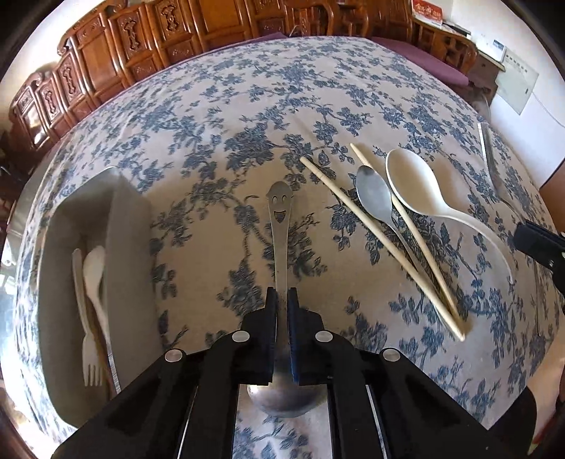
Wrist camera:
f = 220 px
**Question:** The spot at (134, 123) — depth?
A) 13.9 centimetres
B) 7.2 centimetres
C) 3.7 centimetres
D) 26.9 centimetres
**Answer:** D) 26.9 centimetres

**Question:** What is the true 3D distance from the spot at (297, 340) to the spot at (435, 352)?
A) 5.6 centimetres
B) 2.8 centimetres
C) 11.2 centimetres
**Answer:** C) 11.2 centimetres

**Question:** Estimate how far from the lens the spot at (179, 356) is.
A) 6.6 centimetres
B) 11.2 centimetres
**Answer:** A) 6.6 centimetres

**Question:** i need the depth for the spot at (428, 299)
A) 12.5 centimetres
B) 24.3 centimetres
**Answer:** A) 12.5 centimetres

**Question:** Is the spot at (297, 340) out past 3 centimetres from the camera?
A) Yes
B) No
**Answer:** A) Yes

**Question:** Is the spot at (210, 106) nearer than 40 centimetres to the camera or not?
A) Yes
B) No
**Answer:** A) Yes

